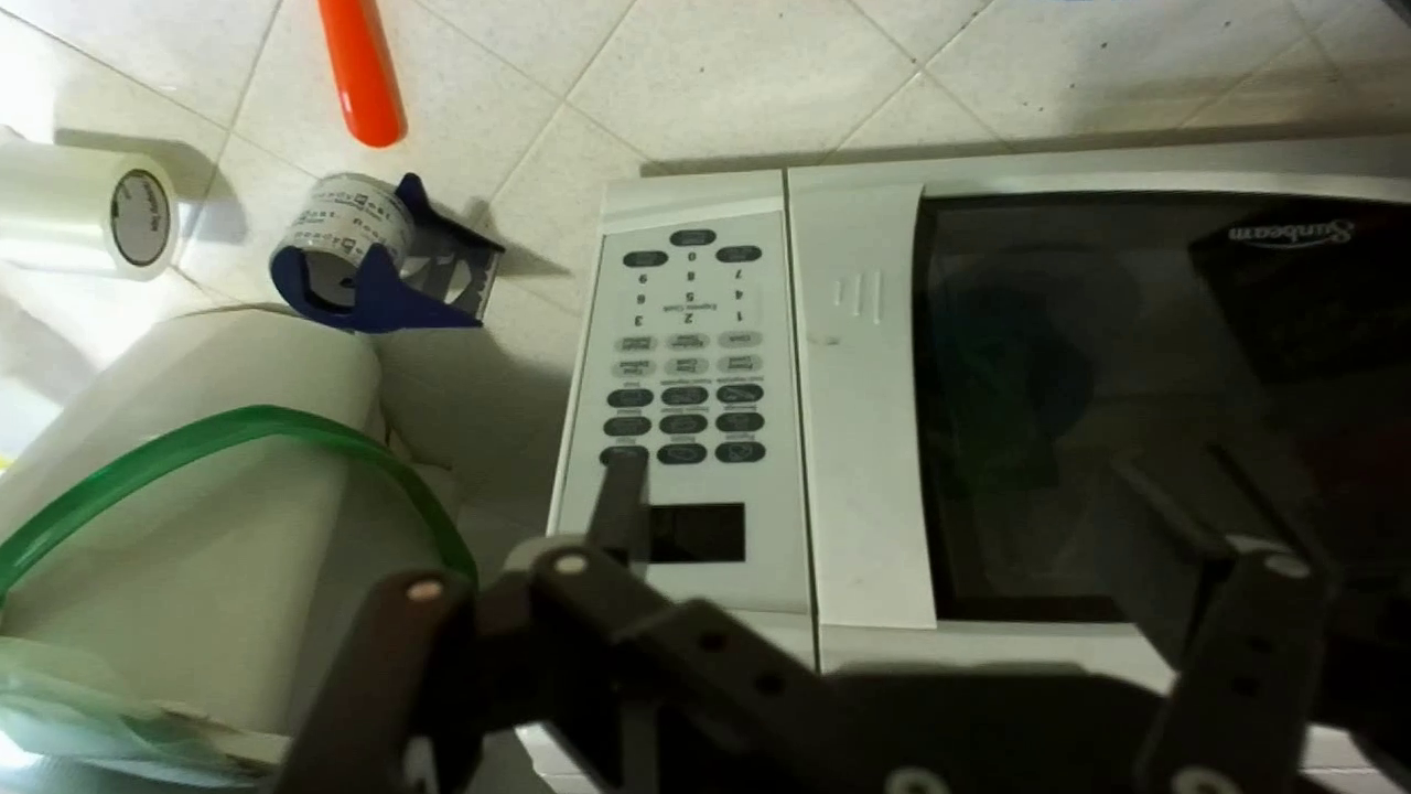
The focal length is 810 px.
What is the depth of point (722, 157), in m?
0.38
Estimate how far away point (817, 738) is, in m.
0.07
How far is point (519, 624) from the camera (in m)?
0.11
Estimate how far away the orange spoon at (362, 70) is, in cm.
32.7
